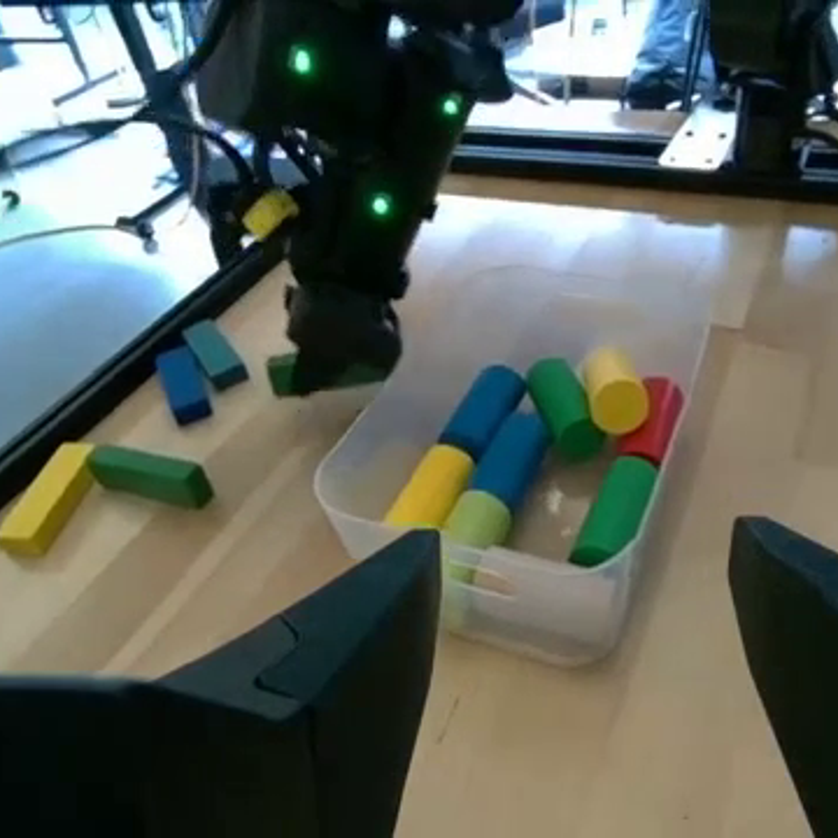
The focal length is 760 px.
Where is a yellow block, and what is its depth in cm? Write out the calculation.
Pixel: (45, 508)
Endpoints: (14, 553), (86, 445)
Size in the image = √((86 - 14)² + (553 - 445)²) = 130 px
Real size ≈ 7.5 cm
Distance from the camera = focal length × real size / size in the image = 760 × 7.5 / 130 = 43.8 cm
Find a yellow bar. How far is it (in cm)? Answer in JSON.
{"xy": [613, 382], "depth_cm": 38.4}
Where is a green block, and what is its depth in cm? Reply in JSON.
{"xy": [164, 478], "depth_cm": 42.7}
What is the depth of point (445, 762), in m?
0.310
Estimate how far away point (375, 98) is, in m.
0.351
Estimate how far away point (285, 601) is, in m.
0.380
